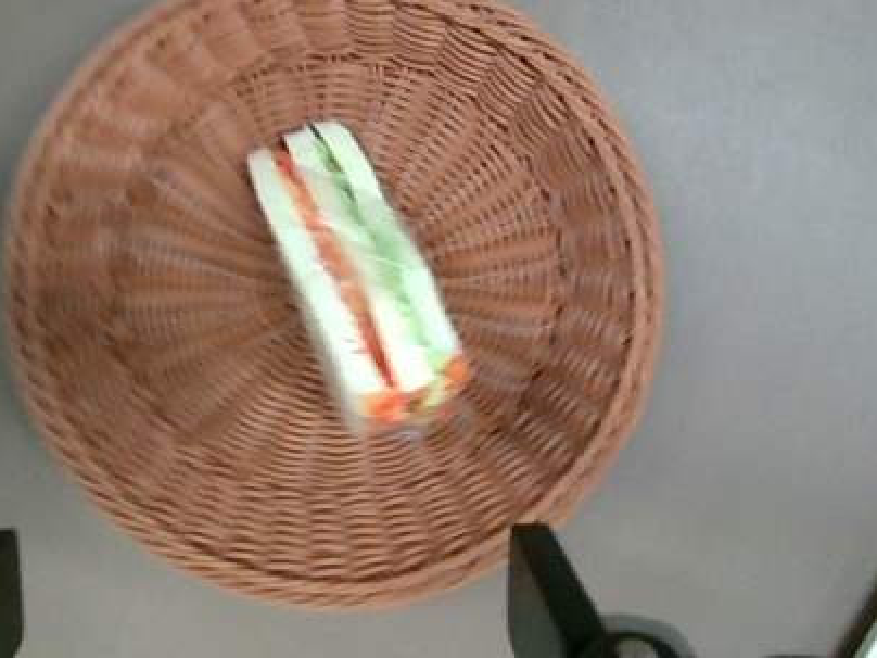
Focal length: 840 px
Would the claim that the sandwich at pixel 383,333 is larger than the round reddish-brown wicker basket at pixel 170,381 be incorrect for the real objects?
a: no
b: yes
=> b
Which of the round reddish-brown wicker basket at pixel 170,381 or the sandwich at pixel 383,333 would be the wrong answer to 'which is bigger in real life?'
a: the sandwich
b: the round reddish-brown wicker basket
=> a
